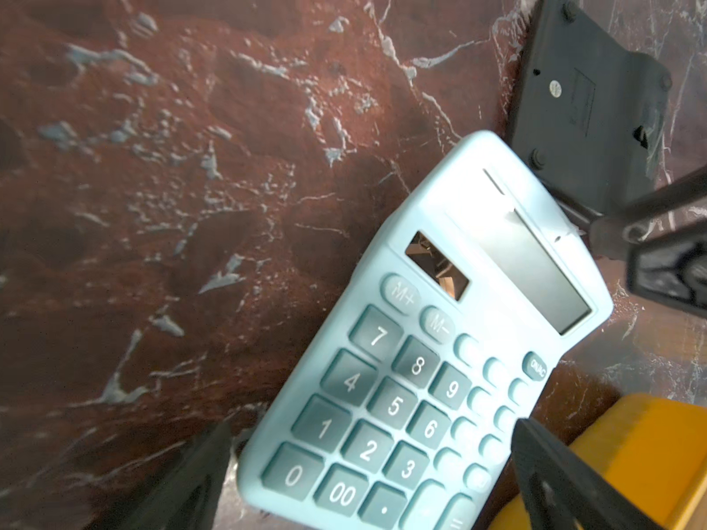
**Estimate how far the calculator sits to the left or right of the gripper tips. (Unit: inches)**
right: 0.1 inches

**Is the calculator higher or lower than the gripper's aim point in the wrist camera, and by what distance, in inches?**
down: 0.8 inches

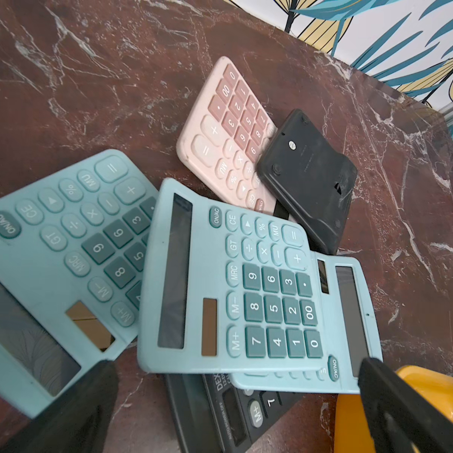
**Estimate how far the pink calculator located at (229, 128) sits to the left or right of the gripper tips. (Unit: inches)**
left: 0.3 inches

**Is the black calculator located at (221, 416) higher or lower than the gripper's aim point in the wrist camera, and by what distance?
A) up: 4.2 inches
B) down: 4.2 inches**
B)

